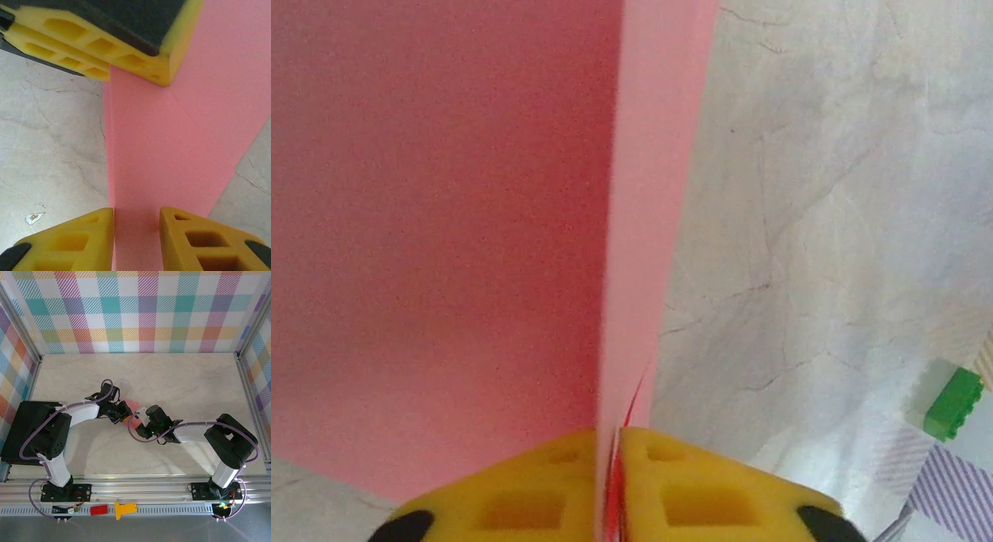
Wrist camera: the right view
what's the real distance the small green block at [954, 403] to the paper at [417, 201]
about 53.5 centimeters
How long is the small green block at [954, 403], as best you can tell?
about 7.2 centimeters
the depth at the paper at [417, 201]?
about 9.1 centimeters
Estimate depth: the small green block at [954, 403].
about 47.0 centimeters
